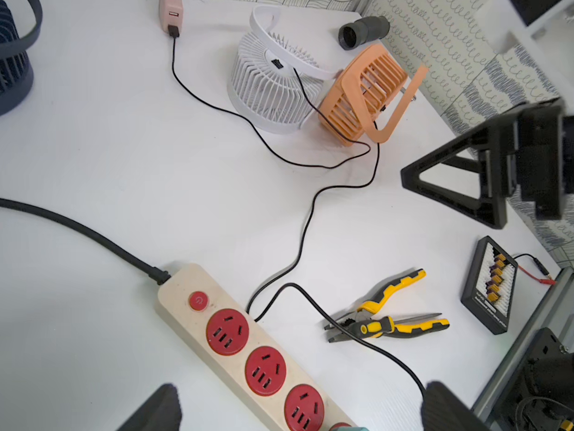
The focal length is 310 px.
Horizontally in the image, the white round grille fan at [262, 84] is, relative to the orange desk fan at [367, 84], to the left.
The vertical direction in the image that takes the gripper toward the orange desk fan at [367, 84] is up.
